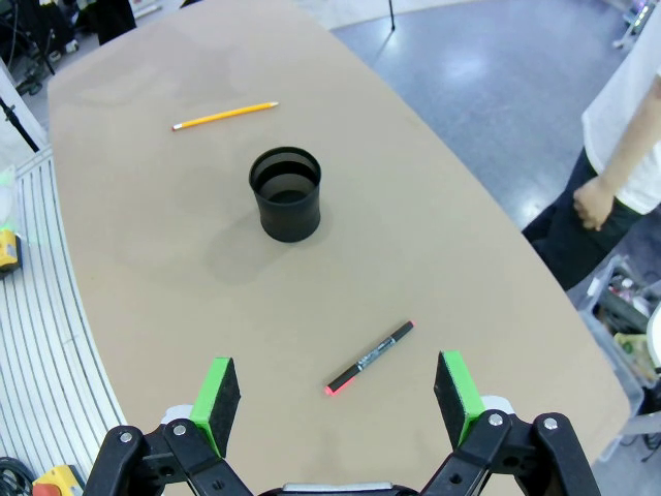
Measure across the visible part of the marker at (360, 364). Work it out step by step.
Physical span ~ 13.2 cm
Opposite edges: (326, 392), (412, 325)
Span in the image = sqrt((412 - 326)**2 + (392 - 325)**2) = 109 px
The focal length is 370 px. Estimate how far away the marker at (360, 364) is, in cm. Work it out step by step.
Depth = focal length * physical span / span in the image = 370 * 13.2 / 109 = 44.8 cm
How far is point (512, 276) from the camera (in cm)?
48.2
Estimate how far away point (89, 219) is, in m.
0.497
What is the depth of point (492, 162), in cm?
176.1
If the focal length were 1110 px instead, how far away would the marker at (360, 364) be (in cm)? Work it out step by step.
Depth = focal length * physical span / span in the image = 1110 * 13.2 / 109 = 134.4 cm
